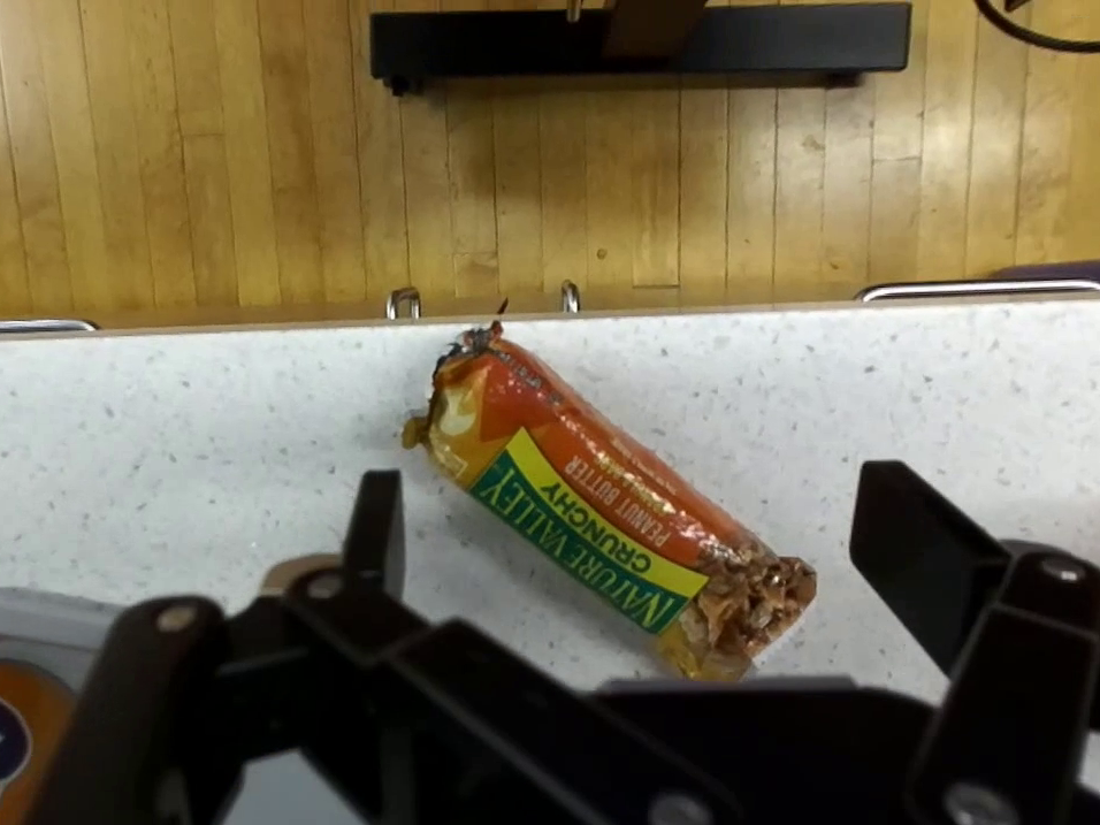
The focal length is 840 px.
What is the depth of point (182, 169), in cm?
106.3
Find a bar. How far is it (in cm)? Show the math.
Location: (580, 508)
Opposite edges: (431, 372), (772, 641)
Apparent size = √((772 − 431)² + (641 − 372)²) = 434 px
True size ≈ 12.1 cm
Depth = focal length × true size / apparent size = 840 × 12.1 / 434 = 23.4 cm
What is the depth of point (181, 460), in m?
0.27
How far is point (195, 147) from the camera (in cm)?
105.7
